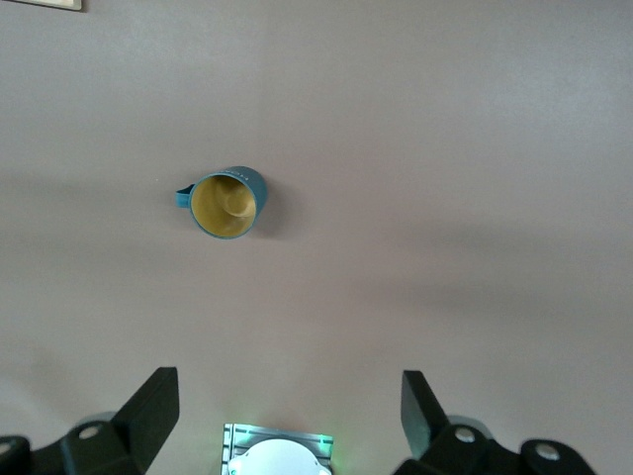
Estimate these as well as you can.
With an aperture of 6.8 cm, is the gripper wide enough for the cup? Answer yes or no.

no

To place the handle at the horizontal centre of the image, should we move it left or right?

right

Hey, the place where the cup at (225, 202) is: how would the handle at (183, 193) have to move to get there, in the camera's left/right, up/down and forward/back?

right 3 cm, down 0 cm and forward 8 cm

